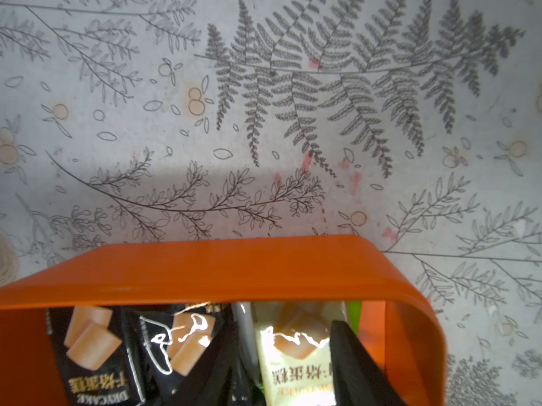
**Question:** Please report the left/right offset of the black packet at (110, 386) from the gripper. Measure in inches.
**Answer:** left: 3.4 inches

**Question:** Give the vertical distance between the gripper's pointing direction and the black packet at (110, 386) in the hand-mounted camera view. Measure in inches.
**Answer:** down: 1.5 inches

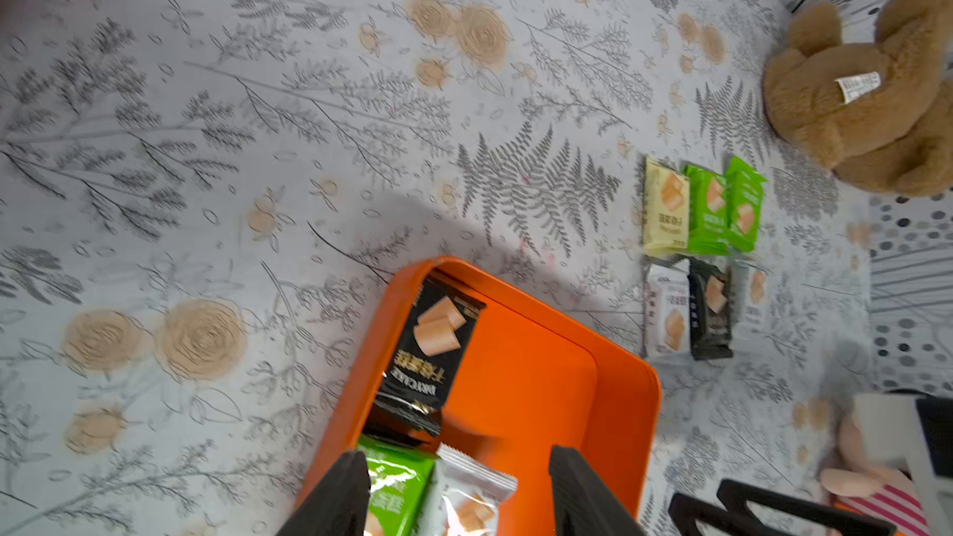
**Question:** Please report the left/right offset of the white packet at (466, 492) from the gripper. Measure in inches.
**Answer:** right: 0.3 inches

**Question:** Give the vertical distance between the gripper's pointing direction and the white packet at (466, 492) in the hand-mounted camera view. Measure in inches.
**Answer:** down: 4.5 inches

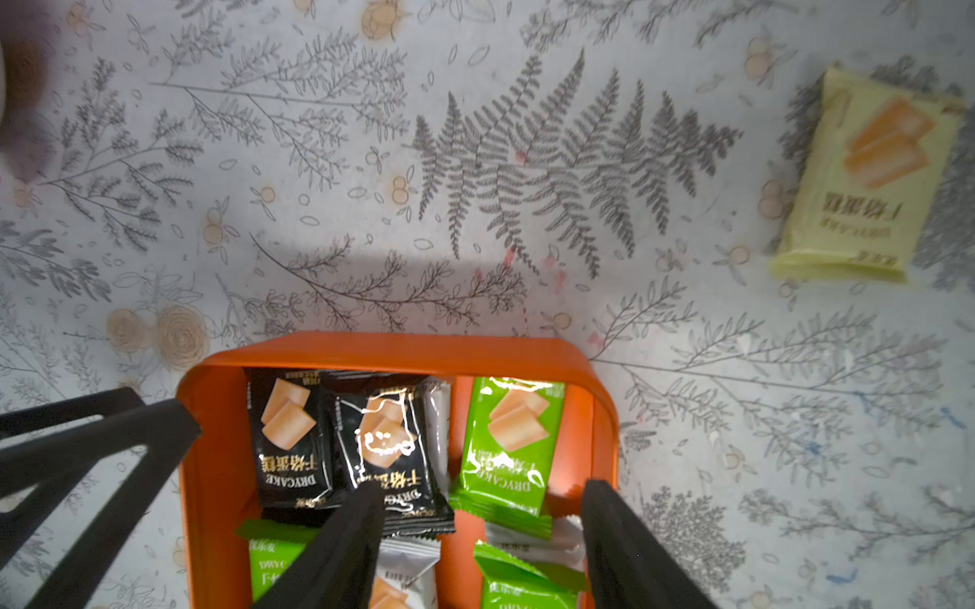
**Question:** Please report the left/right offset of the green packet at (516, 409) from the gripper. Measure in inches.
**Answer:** right: 0.6 inches

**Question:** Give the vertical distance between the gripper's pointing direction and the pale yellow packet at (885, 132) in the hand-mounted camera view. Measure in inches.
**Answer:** up: 3.3 inches

